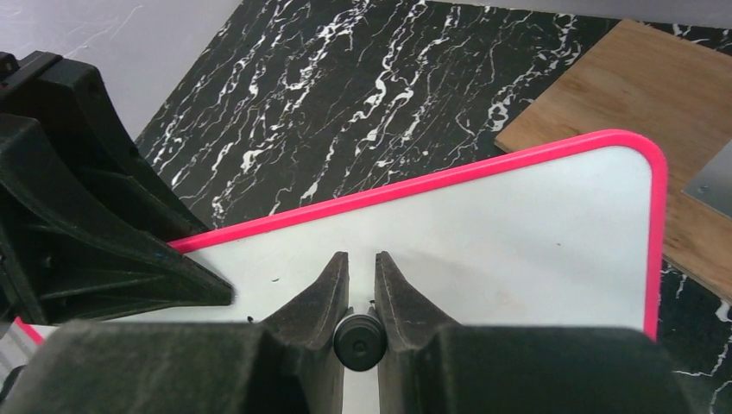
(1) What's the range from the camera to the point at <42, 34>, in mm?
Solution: 541
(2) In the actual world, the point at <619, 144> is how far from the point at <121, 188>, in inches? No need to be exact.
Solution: 8
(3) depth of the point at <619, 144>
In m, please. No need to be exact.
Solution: 0.15
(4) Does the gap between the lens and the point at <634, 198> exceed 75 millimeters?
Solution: Yep
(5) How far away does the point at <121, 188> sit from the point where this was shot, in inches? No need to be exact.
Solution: 7
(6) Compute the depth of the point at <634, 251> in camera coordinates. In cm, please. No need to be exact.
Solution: 17
